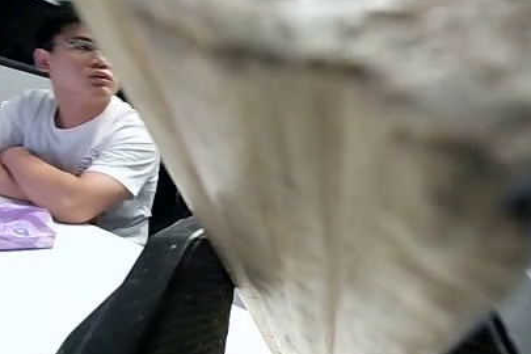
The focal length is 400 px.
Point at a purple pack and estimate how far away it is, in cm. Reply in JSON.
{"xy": [8, 226], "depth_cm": 73.0}
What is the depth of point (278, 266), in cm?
6.4
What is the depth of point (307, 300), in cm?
6.6
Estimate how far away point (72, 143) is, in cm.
104.2
